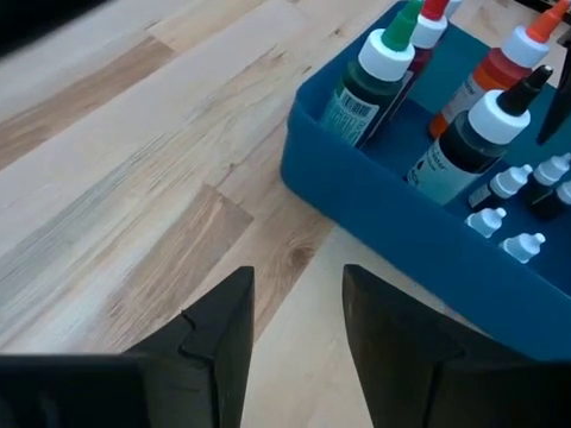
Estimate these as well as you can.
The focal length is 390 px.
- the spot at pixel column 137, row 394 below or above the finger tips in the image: Below.
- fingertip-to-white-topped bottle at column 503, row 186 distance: 23.5 centimetres.
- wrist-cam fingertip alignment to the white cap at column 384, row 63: Right by 5.4 centimetres / up by 6.3 centimetres.
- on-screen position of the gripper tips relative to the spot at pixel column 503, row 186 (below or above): Below.
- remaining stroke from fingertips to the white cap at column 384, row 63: 13.1 centimetres.
